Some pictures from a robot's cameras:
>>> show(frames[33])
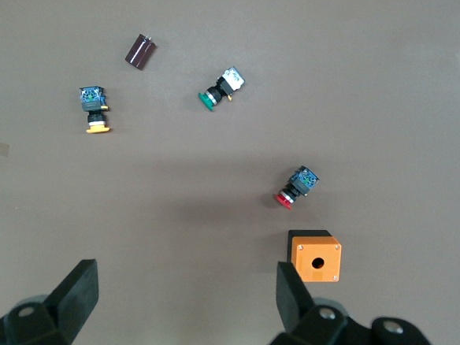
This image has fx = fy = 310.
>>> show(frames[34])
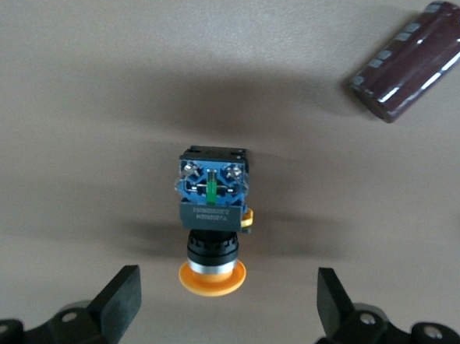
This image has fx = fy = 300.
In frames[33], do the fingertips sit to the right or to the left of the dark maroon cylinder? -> Right
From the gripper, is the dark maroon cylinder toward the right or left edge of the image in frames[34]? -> Right
